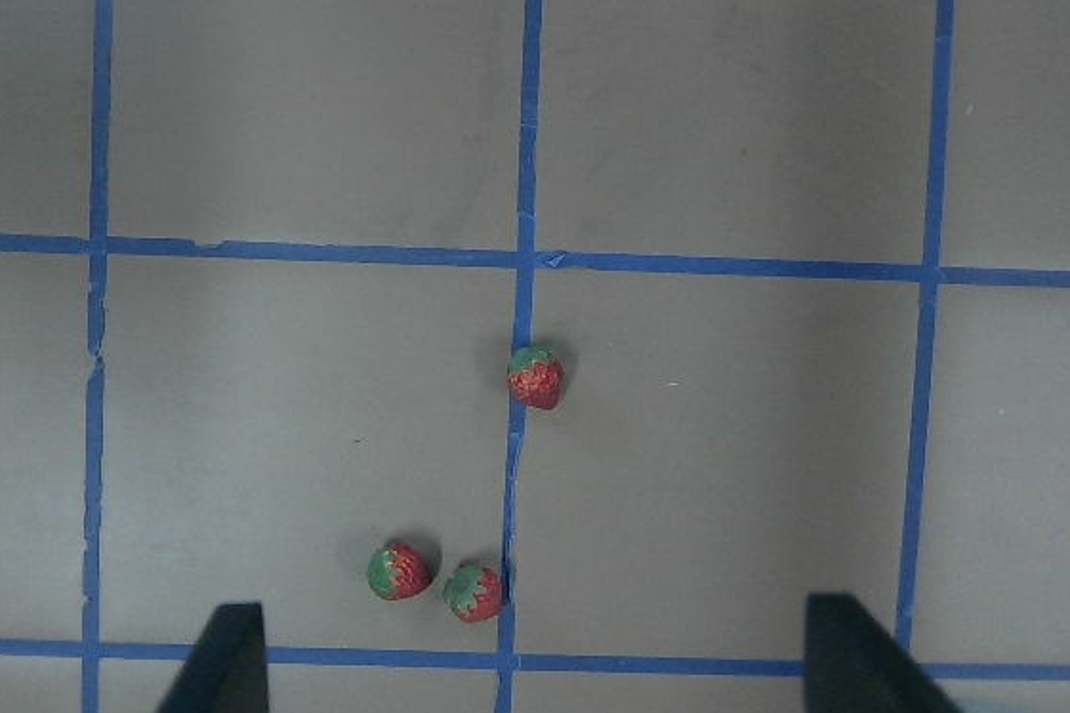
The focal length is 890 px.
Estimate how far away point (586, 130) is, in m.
0.503
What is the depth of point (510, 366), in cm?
49.2
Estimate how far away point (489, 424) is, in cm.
51.2
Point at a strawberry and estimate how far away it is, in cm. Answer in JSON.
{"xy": [473, 588], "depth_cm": 49.1}
